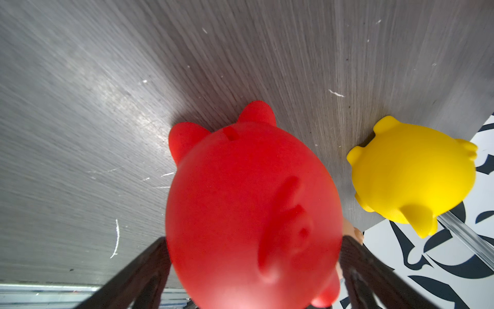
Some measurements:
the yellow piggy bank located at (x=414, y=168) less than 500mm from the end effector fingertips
Yes
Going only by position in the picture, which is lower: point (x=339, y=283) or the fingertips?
Point (x=339, y=283)
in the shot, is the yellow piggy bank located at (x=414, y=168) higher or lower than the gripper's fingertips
Higher
